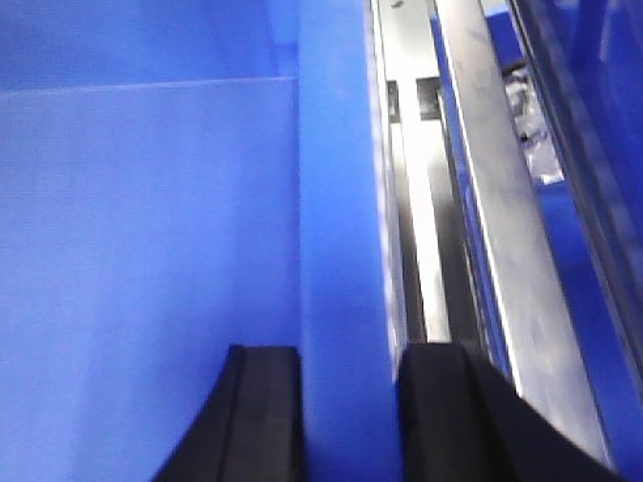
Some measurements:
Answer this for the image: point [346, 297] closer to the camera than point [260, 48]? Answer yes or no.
Yes.
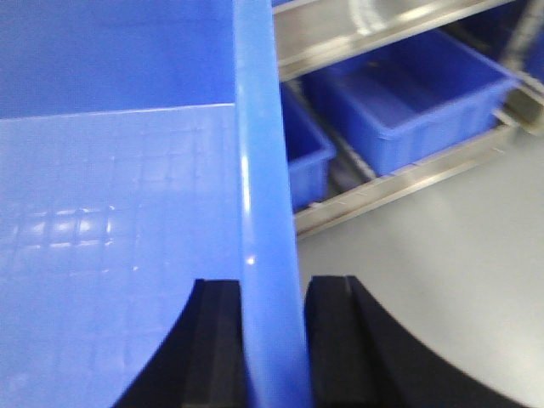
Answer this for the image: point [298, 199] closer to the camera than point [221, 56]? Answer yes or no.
No.
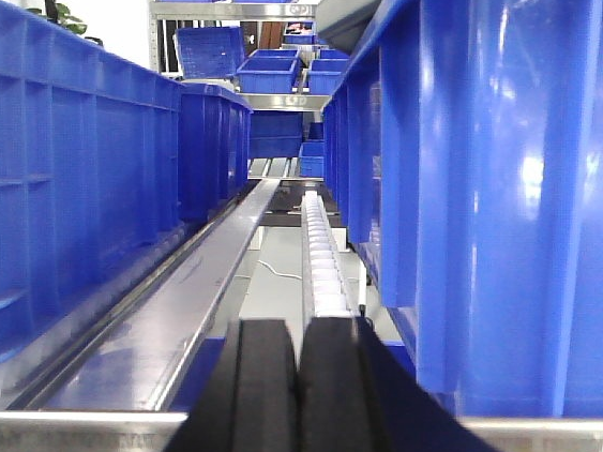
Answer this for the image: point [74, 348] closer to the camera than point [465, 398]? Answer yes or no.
No.
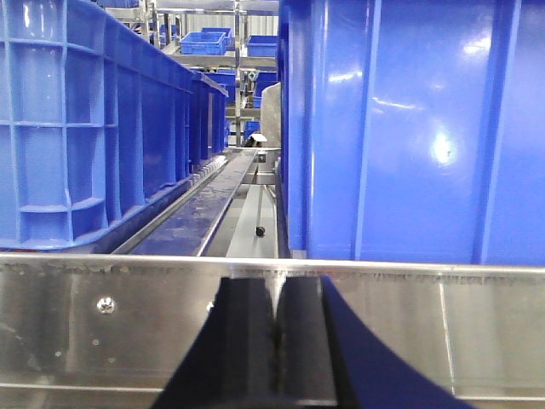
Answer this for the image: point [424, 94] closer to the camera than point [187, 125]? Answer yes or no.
Yes.
